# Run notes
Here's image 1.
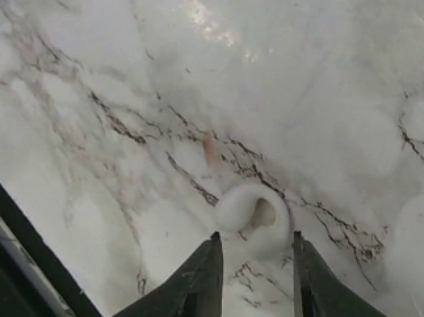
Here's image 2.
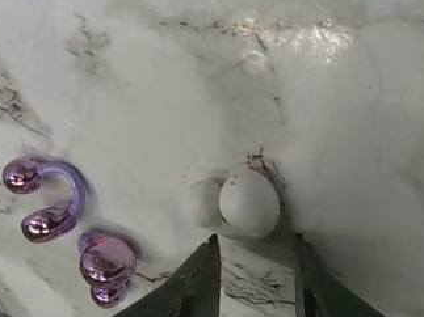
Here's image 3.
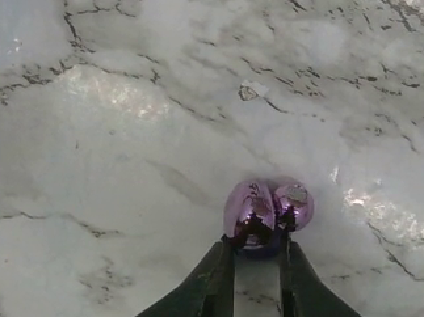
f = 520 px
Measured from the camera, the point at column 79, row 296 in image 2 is 0.212 m away.
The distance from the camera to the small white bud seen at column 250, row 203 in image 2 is 0.140 m.
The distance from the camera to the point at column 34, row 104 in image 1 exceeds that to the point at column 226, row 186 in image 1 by 0.036 m.
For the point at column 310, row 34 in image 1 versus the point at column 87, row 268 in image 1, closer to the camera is the point at column 310, row 34 in image 1.
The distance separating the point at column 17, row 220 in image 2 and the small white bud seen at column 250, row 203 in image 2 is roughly 0.109 m.
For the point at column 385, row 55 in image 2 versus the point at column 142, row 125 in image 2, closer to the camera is the point at column 385, row 55 in image 2.
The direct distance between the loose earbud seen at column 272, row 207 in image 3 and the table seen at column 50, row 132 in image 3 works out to 0.064 m.
